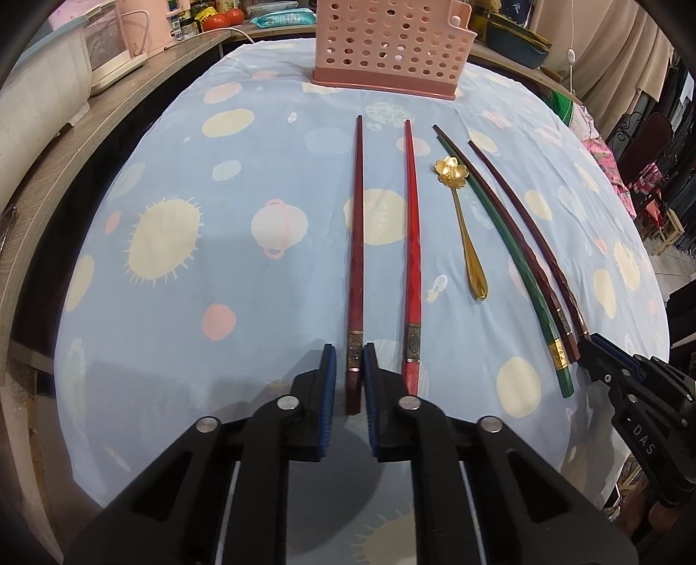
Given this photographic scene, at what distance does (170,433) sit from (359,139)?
9.47 inches

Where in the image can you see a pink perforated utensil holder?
(391, 44)

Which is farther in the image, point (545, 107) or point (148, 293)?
point (545, 107)

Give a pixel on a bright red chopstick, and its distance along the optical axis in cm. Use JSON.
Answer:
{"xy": [413, 243], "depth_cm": 15.5}

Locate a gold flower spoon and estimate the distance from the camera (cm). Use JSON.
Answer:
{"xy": [465, 226], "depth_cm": 16.7}

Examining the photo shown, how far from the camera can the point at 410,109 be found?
233 millimetres

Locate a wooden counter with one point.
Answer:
[130,87]

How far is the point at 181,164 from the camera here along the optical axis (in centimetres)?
17.6

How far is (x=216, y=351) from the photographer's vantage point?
0.390 feet

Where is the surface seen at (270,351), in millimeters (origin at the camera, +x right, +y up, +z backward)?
(-37, -33, -122)

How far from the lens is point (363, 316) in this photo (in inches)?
5.24

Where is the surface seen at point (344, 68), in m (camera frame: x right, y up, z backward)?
(-0.004, 0.239, -0.229)

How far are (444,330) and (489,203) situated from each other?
0.113m

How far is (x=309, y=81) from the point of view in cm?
24.7

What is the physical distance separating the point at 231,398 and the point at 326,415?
0.060m

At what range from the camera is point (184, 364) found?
0.114 meters

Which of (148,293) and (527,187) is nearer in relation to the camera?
(148,293)

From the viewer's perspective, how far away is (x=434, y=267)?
15.1cm

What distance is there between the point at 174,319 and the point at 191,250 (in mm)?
44

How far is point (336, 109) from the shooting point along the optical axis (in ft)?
0.722

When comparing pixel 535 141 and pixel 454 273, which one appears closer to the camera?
pixel 454 273
